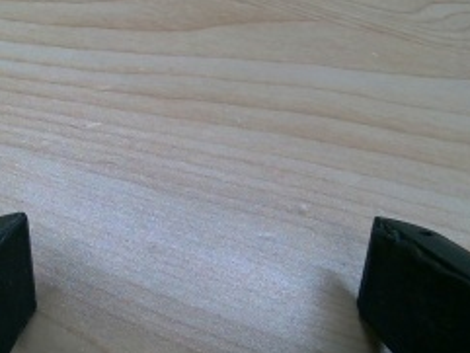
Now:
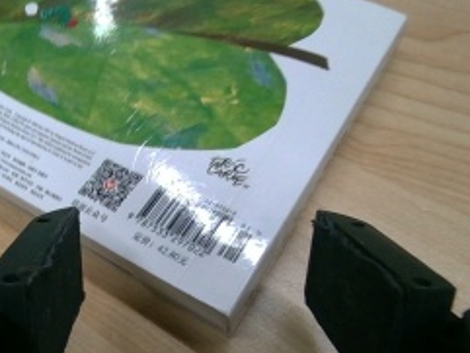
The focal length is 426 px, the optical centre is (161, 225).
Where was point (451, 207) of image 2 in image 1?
out of view
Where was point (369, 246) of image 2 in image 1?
on the gripper
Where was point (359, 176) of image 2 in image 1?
out of view
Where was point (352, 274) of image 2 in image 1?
on the gripper
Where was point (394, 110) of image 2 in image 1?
out of view
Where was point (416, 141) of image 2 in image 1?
out of view
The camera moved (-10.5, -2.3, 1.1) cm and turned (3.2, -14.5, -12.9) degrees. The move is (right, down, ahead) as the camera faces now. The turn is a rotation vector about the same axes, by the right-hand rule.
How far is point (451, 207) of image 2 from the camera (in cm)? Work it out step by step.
In image 1: out of view, so can't triangulate
Depth ≈ 12.5 cm
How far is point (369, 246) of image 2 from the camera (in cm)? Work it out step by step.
In image 1: it moves with the camera, so can't triangulate
Depth ≈ 7.6 cm
